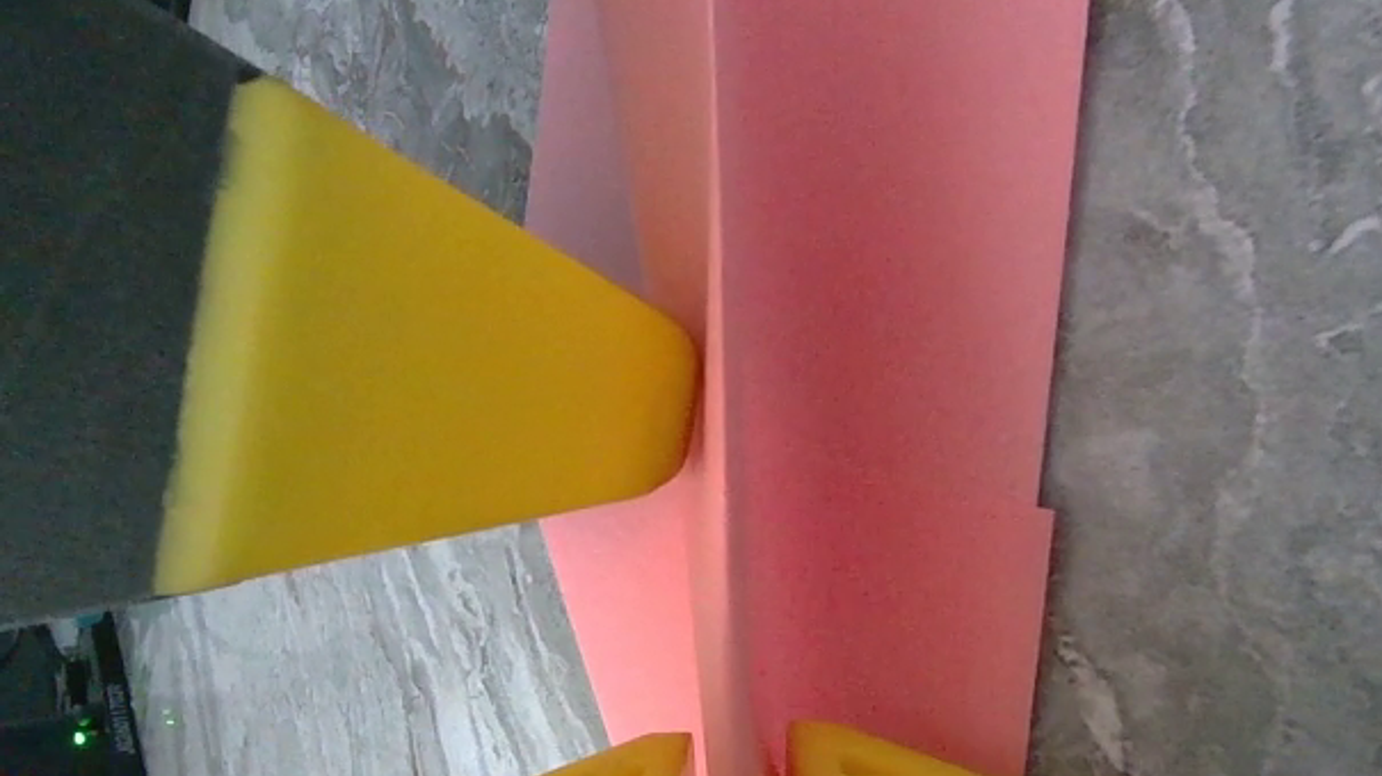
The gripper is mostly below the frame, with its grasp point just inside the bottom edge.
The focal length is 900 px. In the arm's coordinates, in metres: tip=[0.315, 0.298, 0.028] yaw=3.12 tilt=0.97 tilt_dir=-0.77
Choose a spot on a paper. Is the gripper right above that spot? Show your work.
Paper: pixel (889, 295)
Going straight down, the gripper lands at: (748, 768)
Error right in the image ≈ 0.016 m
Error up in the image ≈ 0.049 m
Image right, in the arm's axes = (cos(yaw), sin(yaw)) = (cos(3.12), sin(3.12)) = (-1.000, 0.022)
Image up, in the arm's axes = (-sin(yaw), cos(yaw)) = (-0.022, -1.000)
Move = error right * image right + error up * image up = 0.016 * (-1.000, 0.022) + 0.049 * (-0.022, -1.000) = (-0.017, -0.049) m
Target = tip + move = (0.315, 0.298) + (-0.017, -0.049) = (0.298, 0.249) m
Distance to move = sqrt((-0.017)^2 + (-0.049)^2) = 0.052 m
Lined up (within 0.02 m)? 0.052 >= 0.02, so no
